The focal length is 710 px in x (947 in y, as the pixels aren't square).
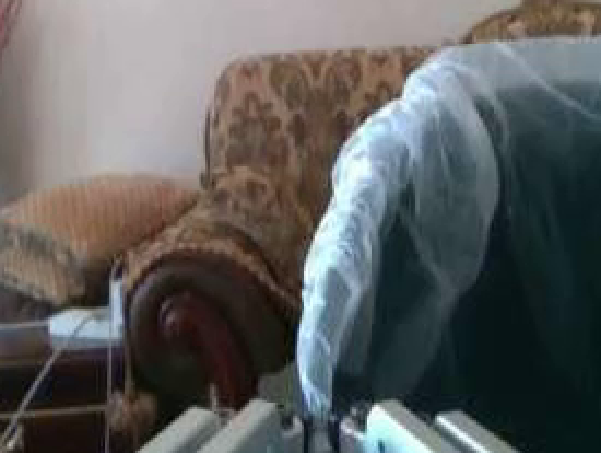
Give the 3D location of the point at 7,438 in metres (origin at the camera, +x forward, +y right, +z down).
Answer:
(1.447, -0.601, 0.322)

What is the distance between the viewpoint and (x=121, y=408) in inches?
54.54

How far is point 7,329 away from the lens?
157.8cm

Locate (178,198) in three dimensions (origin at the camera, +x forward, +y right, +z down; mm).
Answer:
(1893, -334, -60)

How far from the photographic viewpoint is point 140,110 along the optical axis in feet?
7.27

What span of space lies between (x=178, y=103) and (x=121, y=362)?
944 mm

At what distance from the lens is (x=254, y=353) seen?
1368 millimetres

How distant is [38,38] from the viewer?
2186 mm

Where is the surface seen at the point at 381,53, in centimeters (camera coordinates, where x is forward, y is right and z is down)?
(196.8, 21.9, -36.4)

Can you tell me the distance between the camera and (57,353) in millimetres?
1433

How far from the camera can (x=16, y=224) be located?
1.77 m

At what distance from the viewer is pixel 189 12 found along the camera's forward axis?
7.186 feet

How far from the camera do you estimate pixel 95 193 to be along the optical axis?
181.2 cm
